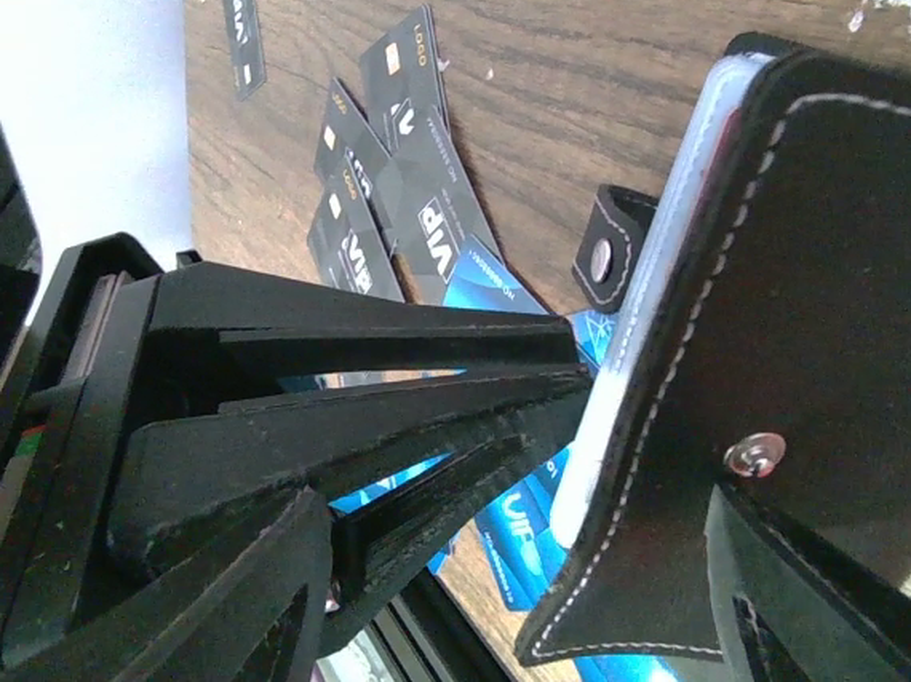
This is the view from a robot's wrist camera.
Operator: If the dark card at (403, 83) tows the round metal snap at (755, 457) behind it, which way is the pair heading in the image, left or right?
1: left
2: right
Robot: 1
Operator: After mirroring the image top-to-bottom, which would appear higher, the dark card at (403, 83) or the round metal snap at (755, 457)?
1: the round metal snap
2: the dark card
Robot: 1
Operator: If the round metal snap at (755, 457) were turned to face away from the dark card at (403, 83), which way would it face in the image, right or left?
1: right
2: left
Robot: 1
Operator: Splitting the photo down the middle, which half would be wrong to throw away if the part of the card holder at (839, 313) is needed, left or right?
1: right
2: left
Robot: 1
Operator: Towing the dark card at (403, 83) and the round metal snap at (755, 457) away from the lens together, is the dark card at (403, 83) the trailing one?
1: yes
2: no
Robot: 2
